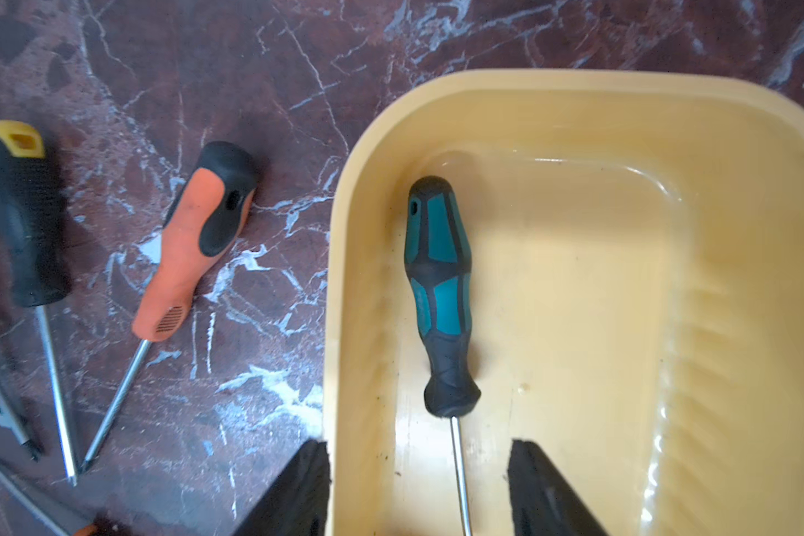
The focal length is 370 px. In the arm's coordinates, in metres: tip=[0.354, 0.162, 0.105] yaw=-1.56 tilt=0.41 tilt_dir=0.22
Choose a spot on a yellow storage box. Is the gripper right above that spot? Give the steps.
Yellow storage box: at (759, 311)
Going straight down, the gripper lands at: (434, 356)
Error right in the picture ~ 0.123 m
Error up in the picture ~ 0.025 m
Picture right, in the arm's axes = (cos(yaw), sin(yaw)) = (cos(-1.56), sin(-1.56)) = (0.011, -1.000)
Picture up, in the arm's axes = (-sin(yaw), cos(yaw)) = (1.000, 0.011)
Move = error right * picture right + error up * picture up = 0.123 * (0.011, -1.000) + 0.025 * (1.000, 0.011) = (0.026, -0.123) m
Target = tip + move = (0.354, 0.162) + (0.026, -0.123) = (0.380, 0.039) m
Distance to move = sqrt(0.026**2 + (-0.123)**2) = 0.126 m
Lined up (within 0.02 m)? 0.126 >= 0.02, so no
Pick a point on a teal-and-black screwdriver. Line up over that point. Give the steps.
Teal-and-black screwdriver: at (438, 288)
Going straight down, the gripper lands at: (434, 356)
Error right in the picture ~ 0.001 m
Error up in the picture ~ 0.029 m
Picture right, in the arm's axes = (cos(yaw), sin(yaw)) = (cos(-1.56), sin(-1.56)) = (0.011, -1.000)
Picture up, in the arm's axes = (-sin(yaw), cos(yaw)) = (1.000, 0.011)
Move = error right * picture right + error up * picture up = 0.001 * (0.011, -1.000) + 0.029 * (1.000, 0.011) = (0.029, -0.001) m
Target = tip + move = (0.354, 0.162) + (0.029, -0.001) = (0.383, 0.161) m
Distance to move = sqrt(0.029**2 + (-0.001)**2) = 0.029 m
Lined up before moving (within 0.02 m)? 0.029 >= 0.02, so no
